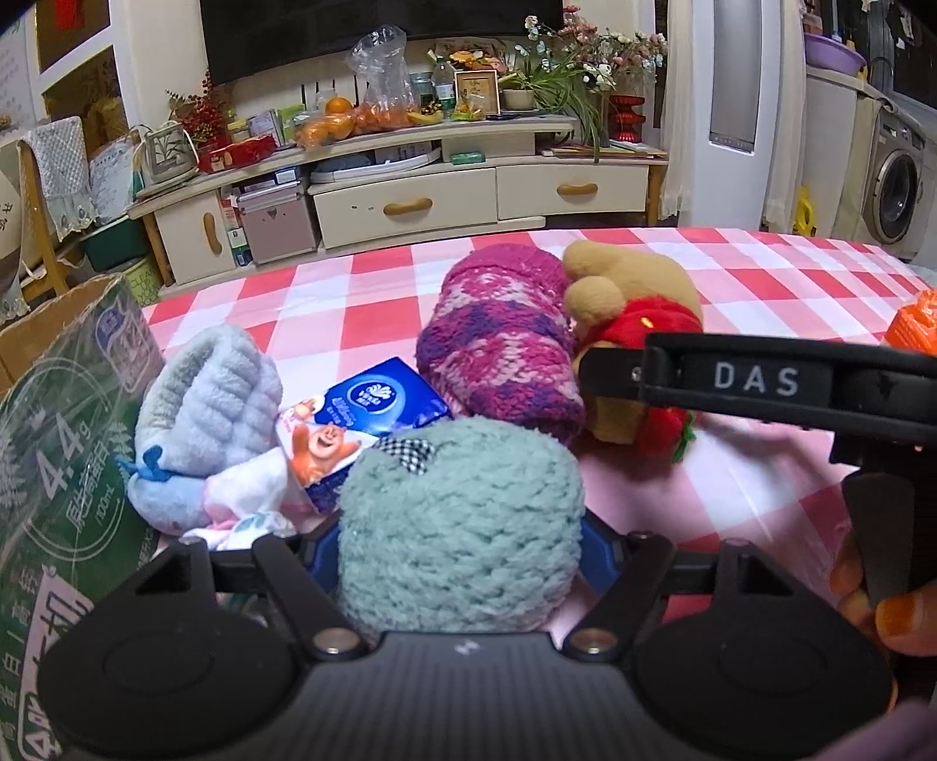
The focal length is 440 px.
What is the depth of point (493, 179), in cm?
112.6
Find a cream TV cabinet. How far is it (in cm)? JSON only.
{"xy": [410, 199], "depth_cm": 112.1}
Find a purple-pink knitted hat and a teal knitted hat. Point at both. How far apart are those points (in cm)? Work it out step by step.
Purple-pink knitted hat: at (504, 345), depth ≈ 16.7 cm
Teal knitted hat: at (462, 527), depth ≈ 10.4 cm
Difference in the image plane ≈ 5.6 cm
Depth difference = 16.7 − 10.4 = 6.3 cm
Distance = √(difference in the image plane² + depth difference²) = √(5.6² + 6.3²) = 8.4 cm
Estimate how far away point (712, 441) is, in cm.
18.9
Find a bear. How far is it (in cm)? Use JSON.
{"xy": [632, 293], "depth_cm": 15.8}
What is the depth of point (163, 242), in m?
1.043
